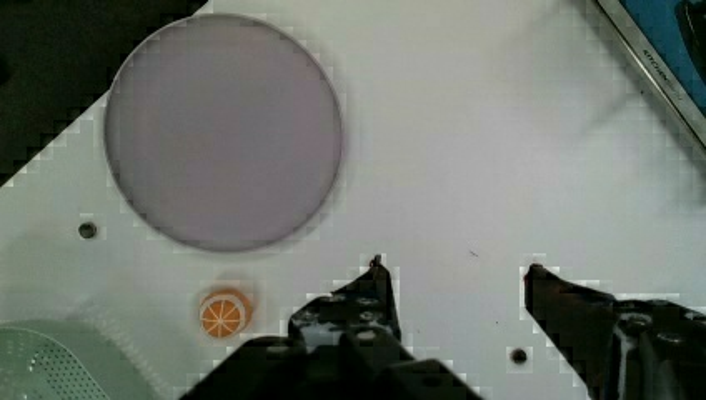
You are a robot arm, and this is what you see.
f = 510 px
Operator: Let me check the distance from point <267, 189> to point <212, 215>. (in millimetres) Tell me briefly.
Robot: Between point <267, 189> and point <212, 215>, the distance is 61 millimetres.
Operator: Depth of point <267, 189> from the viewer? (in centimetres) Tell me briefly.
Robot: Relative to the camera, point <267, 189> sits at a depth of 51.5 centimetres.
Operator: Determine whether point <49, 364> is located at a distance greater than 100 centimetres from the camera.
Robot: No.
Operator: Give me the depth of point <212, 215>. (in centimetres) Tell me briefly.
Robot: The range from the camera to point <212, 215> is 51.4 centimetres.
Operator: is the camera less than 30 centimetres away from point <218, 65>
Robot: No.
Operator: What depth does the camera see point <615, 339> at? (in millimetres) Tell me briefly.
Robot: Relative to the camera, point <615, 339> sits at a depth of 126 millimetres.
